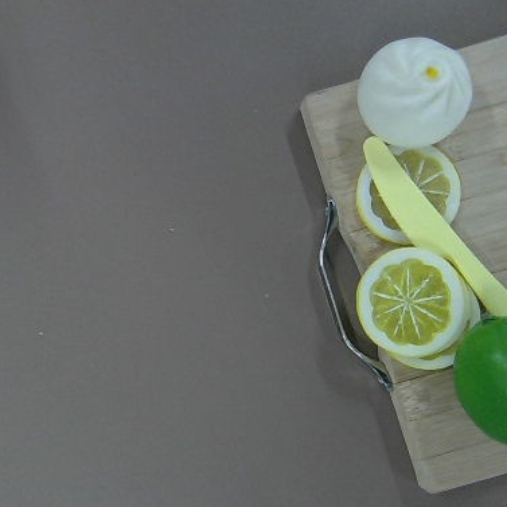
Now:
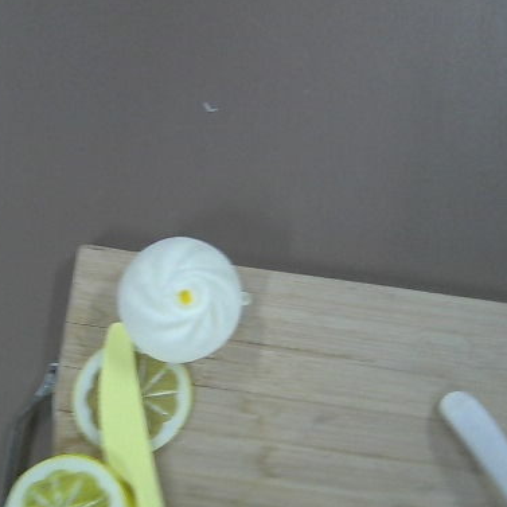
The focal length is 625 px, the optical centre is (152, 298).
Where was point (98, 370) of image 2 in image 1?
[372, 182]
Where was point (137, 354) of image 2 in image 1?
[396, 156]
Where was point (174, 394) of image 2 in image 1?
[441, 175]
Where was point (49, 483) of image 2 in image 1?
[384, 280]
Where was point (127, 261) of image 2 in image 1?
[349, 88]
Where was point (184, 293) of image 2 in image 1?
[429, 70]
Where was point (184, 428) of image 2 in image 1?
[462, 199]
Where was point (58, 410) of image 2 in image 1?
[352, 232]
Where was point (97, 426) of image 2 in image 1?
[393, 227]
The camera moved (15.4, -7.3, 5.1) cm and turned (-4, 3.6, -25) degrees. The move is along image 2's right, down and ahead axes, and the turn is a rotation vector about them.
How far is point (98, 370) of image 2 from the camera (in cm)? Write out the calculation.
In image 1: (372, 182)
Lens distortion: small
With the camera's turn undone = (372, 182) rotated by (4, -3.6, 25) degrees = (369, 236)
Parallax in x = 369 - 98 = 271 px
Pixels from centre = 369 - 152 = 217 px
Depth = (focal length * move right - pixels from centre * move ahead) / parallax = (625 * 15.4 - 217 * 5.1) / 271 = (9625 - 1106.7) / 271 = 8518.3 / 271 = 31.4 cm
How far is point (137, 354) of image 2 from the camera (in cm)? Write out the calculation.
In image 1: (396, 156)
Lens distortion: small
With the camera's turn undone = (396, 156) rotated by (4, -3.6, 25) degrees = (401, 222)
Parallax in x = 401 - 137 = 264 px
Pixels from centre = 401 - 152 = 249 px
Depth = (focal length * move right - pixels from centre * move ahead) / parallax = (625 * 15.4 - 249 * 5.1) / 264 = (9625 - 1269.9) / 264 = 8355.1 / 264 = 31.6 cm
